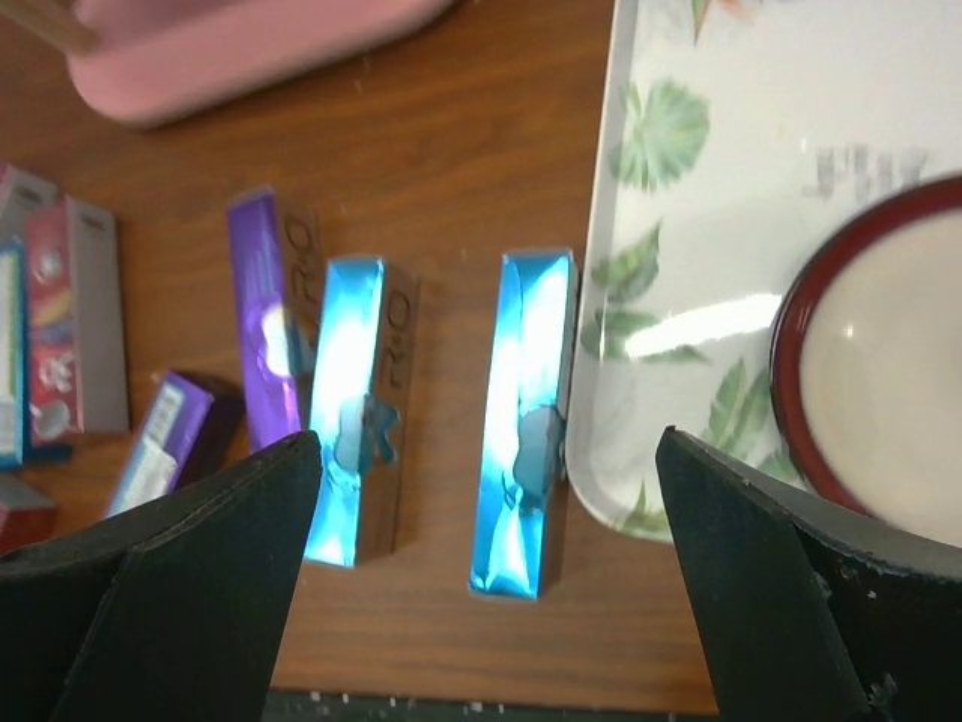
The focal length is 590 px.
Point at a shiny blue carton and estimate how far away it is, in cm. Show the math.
Location: (522, 489)
Opposite edges: (512, 596), (546, 250)
Apparent size = sqrt((546 - 512)**2 + (596 - 250)**2) = 348 px
True size ~ 18.8 cm
Distance from the camera = focal length * true size / apparent size = 590 * 18.8 / 348 = 31.9 cm
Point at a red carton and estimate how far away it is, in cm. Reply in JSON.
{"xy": [78, 369], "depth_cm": 44.5}
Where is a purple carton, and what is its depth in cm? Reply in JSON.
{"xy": [275, 247], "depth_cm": 39.3}
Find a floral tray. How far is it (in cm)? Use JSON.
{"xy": [759, 119], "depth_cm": 34.3}
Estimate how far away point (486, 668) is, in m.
0.360
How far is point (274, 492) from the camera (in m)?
0.118
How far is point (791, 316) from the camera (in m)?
0.305
